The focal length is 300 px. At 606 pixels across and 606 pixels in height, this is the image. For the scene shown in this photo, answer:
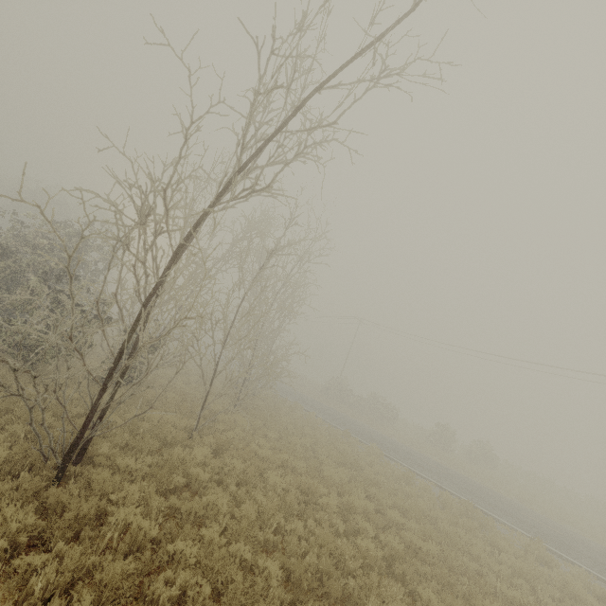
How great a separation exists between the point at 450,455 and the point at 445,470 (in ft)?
29.9

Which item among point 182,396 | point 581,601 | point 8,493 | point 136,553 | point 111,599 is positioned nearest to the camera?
point 111,599

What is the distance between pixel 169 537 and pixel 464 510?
1318 cm

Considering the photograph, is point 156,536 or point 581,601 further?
point 581,601

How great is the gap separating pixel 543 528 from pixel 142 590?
18863 mm

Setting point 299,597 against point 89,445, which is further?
point 89,445

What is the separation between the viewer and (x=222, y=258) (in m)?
15.4

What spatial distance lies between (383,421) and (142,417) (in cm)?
3074

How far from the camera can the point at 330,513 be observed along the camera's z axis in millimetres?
8648

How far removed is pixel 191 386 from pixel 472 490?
17397 mm

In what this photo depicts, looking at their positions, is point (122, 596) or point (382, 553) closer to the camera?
point (122, 596)

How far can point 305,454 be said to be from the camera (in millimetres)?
13156

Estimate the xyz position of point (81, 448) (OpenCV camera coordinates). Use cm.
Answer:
(-487, 320, 668)

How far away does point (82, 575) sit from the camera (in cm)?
446

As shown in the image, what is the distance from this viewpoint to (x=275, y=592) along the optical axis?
511 centimetres

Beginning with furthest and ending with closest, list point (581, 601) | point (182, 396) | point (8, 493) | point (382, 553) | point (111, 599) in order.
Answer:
point (182, 396), point (581, 601), point (382, 553), point (8, 493), point (111, 599)

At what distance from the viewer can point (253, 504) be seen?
7.57 metres

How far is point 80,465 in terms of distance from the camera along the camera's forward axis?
699cm

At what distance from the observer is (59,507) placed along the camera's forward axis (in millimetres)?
5086

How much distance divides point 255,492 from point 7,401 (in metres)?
6.75

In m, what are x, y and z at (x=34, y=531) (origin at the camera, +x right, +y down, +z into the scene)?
(-4.07, 3.47, 4.60)

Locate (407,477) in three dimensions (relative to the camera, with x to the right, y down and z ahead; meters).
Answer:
(5.11, 8.54, 14.81)

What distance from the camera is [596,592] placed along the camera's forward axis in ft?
31.8
